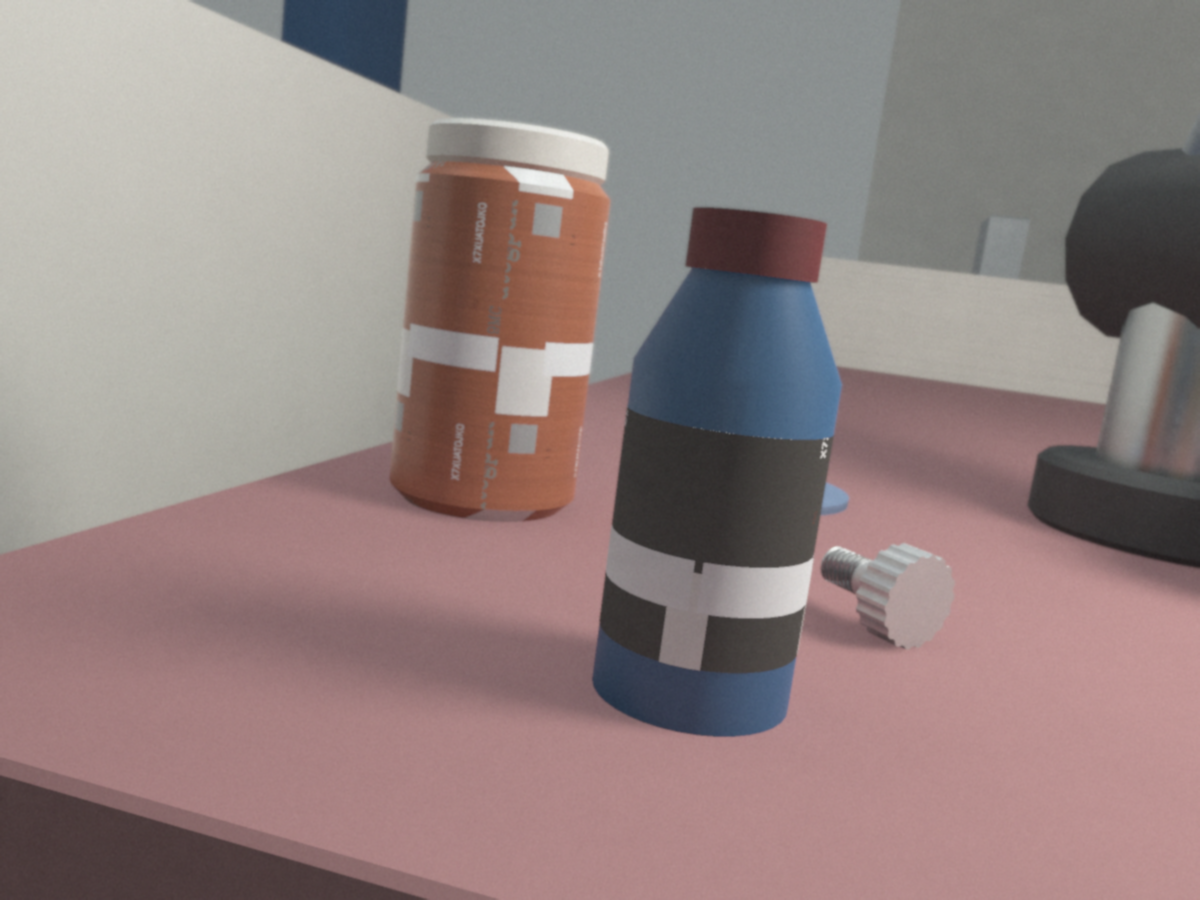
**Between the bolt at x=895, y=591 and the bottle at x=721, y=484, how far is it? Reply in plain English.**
Straight-line distance, the bottle at x=721, y=484 to the bolt at x=895, y=591: 3.9 inches.

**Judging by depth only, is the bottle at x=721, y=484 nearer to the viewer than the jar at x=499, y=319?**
yes

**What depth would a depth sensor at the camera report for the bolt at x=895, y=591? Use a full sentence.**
The bolt at x=895, y=591 has a depth from the camera of 11.3 inches.

